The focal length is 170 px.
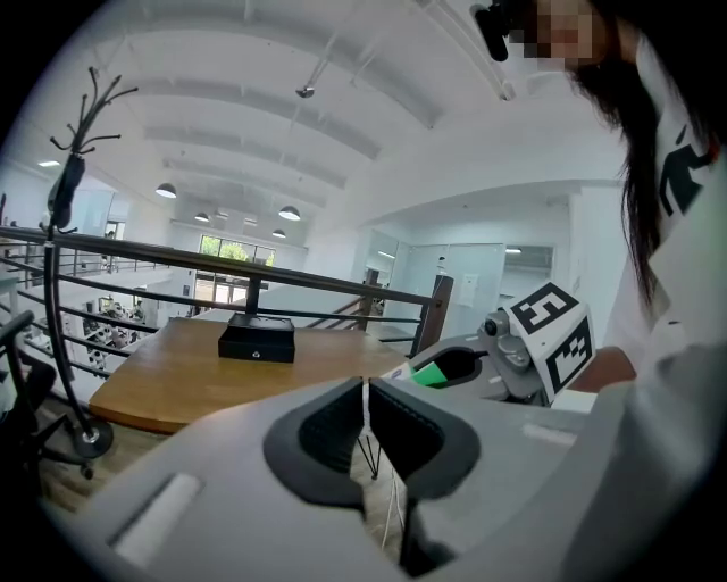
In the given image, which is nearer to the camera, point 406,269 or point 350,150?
point 350,150

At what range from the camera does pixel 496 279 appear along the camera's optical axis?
2729 millimetres

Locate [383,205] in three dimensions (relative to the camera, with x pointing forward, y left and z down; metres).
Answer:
(2.640, -0.296, -1.438)

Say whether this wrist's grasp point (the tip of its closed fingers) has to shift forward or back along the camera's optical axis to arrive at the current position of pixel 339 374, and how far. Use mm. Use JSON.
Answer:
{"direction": "forward", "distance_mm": 410}

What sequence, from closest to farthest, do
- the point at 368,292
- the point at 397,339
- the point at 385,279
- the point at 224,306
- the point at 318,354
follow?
the point at 318,354
the point at 224,306
the point at 368,292
the point at 397,339
the point at 385,279

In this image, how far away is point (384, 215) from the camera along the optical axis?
2.621 m

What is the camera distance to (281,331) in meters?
0.592

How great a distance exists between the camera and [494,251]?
2.781m

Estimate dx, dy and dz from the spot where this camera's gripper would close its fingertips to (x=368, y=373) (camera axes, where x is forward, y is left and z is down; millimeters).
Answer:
(464, -3, 234)

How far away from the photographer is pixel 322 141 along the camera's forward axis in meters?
2.638

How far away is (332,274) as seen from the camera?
4455 mm

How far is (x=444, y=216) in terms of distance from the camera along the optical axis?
330.0 cm

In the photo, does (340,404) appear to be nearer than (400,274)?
Yes

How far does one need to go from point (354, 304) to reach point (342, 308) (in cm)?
23.8

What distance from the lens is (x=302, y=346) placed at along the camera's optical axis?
25.90 inches

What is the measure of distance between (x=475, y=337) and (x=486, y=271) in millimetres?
3529

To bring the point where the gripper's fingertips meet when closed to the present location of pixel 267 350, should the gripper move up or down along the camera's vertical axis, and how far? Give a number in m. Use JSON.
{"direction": "down", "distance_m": 0.124}

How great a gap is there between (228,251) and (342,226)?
4.153m

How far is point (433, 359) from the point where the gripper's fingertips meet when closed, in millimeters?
105

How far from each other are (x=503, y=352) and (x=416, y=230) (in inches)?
181.84

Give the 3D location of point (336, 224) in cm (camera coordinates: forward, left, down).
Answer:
(405.7, 70.9, -168.5)

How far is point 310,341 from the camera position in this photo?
2.400 feet

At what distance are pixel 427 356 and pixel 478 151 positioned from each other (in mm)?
2308

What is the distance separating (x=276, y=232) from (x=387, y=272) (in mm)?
4017

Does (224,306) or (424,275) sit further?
(424,275)

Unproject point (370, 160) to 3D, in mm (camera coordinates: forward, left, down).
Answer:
(3071, -114, -2752)

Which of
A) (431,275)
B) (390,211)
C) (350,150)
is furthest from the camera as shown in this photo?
(431,275)
